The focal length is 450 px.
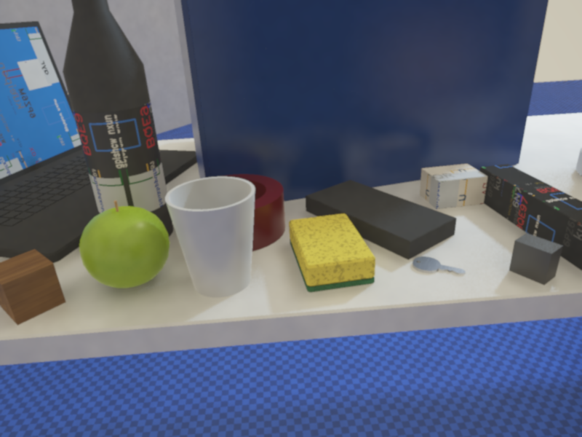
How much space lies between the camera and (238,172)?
555 millimetres

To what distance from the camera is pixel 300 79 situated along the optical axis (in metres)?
0.529

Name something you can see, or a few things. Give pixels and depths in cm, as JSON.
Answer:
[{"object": "laptop", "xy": [45, 152], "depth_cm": 74.3}, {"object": "key", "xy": [433, 266], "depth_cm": 42.6}, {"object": "block", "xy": [29, 286], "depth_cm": 37.9}]

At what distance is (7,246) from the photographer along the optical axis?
485 mm

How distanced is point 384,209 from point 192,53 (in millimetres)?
273

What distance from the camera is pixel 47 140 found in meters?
0.749

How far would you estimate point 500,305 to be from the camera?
387 mm

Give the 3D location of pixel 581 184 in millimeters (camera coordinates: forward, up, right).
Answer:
(593, 45, 386)

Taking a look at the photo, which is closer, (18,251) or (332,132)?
(18,251)

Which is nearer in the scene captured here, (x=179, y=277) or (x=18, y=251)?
(x=179, y=277)

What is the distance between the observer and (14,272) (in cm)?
37.9

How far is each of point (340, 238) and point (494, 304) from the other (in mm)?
146

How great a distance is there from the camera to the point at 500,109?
0.623 m

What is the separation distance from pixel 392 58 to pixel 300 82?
4.73 inches

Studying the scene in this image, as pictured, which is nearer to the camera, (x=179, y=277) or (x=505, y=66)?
(x=179, y=277)

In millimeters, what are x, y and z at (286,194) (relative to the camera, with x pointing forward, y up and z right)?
(586, 31, -5)

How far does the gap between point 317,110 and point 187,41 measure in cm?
17.0

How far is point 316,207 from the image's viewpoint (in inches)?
21.21
